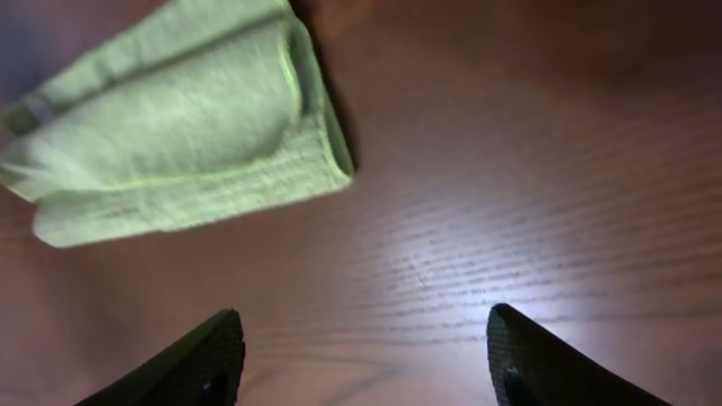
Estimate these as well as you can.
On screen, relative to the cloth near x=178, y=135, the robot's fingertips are lower.
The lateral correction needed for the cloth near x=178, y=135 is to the left.
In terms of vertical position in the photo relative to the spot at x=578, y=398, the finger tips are further up.
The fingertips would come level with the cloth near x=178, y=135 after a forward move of 13.5 cm.
